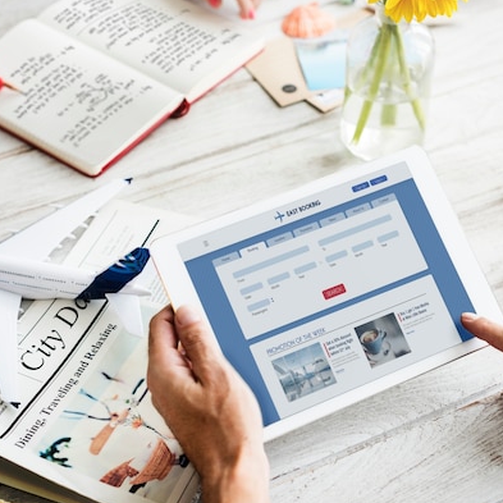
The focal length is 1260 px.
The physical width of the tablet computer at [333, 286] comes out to 22.5 cm.
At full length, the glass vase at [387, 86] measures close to 11.5 cm.
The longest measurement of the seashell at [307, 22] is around 5.2 cm.
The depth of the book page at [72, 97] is 113.2 cm.
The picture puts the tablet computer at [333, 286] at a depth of 92.7 cm.
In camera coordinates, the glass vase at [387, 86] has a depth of 105.6 cm.
